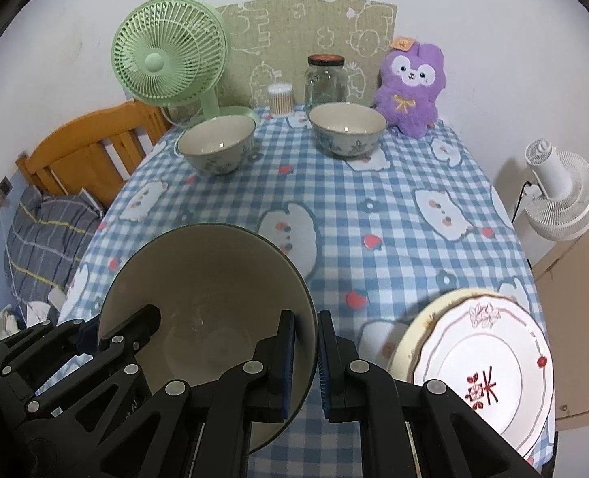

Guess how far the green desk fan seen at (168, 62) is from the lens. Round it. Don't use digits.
twenty-seven centimetres
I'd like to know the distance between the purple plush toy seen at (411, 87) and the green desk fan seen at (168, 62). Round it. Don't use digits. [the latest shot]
forty-two centimetres
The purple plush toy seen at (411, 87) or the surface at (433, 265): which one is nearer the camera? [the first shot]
the surface at (433, 265)
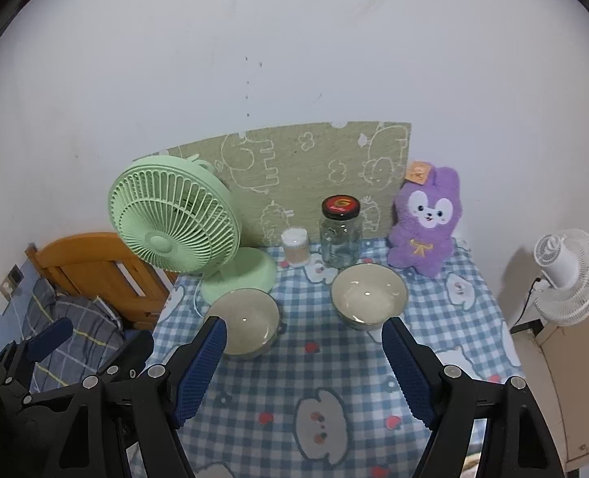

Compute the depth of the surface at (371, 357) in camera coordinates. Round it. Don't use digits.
thirty-five centimetres
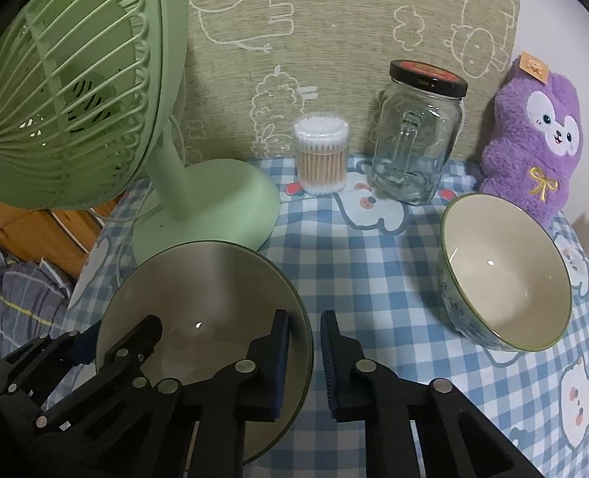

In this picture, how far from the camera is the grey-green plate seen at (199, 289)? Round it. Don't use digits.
sixteen centimetres
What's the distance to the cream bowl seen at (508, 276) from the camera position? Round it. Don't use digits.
fifteen centimetres
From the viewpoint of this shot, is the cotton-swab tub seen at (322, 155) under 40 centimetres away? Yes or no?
yes
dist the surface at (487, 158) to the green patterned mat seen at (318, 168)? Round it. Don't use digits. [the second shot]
thirty-nine centimetres
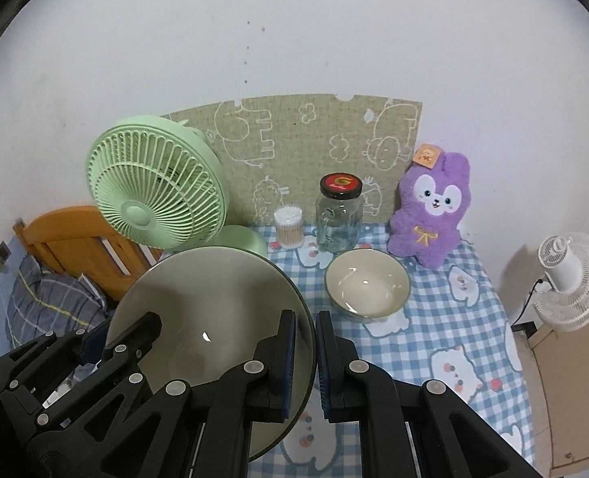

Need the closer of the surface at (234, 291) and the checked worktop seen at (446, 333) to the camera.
the surface at (234, 291)
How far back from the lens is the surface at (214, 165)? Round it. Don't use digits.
twenty-six centimetres
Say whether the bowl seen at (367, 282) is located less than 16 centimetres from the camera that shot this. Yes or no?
no
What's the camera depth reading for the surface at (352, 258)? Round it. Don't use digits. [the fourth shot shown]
thirty-eight centimetres
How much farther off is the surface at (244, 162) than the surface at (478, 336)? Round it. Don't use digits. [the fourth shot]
fifteen centimetres
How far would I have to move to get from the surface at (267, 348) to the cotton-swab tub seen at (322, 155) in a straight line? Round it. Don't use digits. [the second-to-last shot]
eighteen centimetres
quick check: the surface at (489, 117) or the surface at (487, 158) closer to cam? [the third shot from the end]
the surface at (489, 117)
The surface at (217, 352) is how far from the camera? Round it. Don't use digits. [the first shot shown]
fifteen centimetres
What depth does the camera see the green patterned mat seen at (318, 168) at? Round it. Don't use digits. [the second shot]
forty-eight centimetres
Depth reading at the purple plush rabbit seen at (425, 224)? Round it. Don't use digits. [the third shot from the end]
forty-two centimetres
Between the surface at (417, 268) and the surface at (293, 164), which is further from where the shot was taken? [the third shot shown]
the surface at (293, 164)
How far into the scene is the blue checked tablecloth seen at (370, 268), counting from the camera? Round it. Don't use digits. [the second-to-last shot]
twenty centimetres
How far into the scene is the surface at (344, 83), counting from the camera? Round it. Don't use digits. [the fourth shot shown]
thirty-five centimetres
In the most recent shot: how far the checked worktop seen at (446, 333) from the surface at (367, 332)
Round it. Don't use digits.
fourteen centimetres
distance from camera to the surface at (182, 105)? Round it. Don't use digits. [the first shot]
thirty-seven centimetres
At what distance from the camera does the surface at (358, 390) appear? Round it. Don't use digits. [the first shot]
seven centimetres
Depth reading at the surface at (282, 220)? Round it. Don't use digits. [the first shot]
thirty-two centimetres
